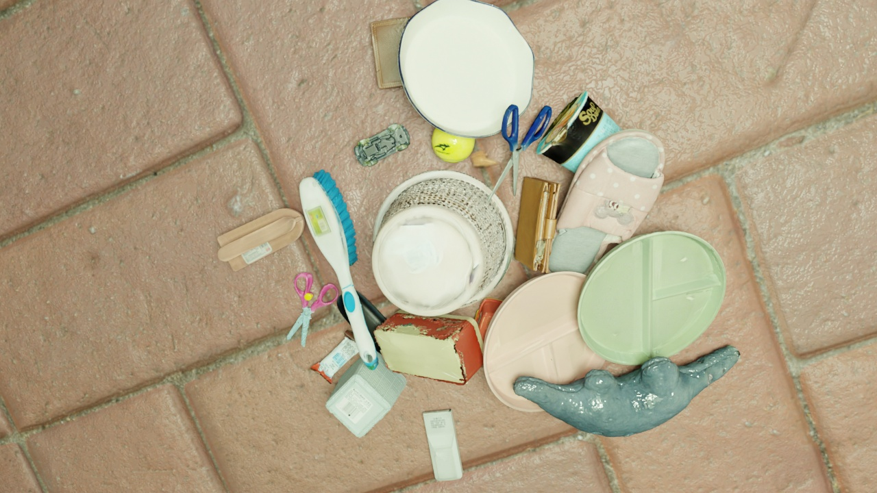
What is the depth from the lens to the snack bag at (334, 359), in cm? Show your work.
Edges: (351, 332), (313, 370)
Real span across the line of sight ≈ 9.0 cm
Apparent span = sqrt((351 - 313)^2 + (370 - 332)^2) = 54 px
Focal length ≈ 630 px
Distance from the camera = focal length * real span / apparent span = 630 * 9.0 / 54 = 105.0 cm
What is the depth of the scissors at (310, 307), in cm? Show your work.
Edges: (333, 284), (303, 347)
Real span across the line of sight ≈ 11.8 cm
Apparent span = sqrt((333 - 303)^2 + (347 - 284)^2) = 70 px
Distance from the camera = focal length * real span / apparent span = 630 * 11.8 / 70 = 106.2 cm
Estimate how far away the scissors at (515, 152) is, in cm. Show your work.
Edges: (509, 105), (491, 199)
Real span across the line of sight ≈ 14.1 cm
Apparent span = sqrt((509 - 491)^2 + (199 - 105)^2) = 96 px
Distance from the camera = focal length * real span / apparent span = 630 * 14.1 / 96 = 92.5 cm
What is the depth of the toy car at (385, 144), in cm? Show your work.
Edges: (356, 158), (408, 131)
Real span across the line of sight ≈ 9.1 cm
Apparent span = sqrt((408 - 356)^2 + (158 - 131)^2) = 59 px
Distance from the camera = focal length * real span / apparent span = 630 * 9.1 / 59 = 97.2 cm
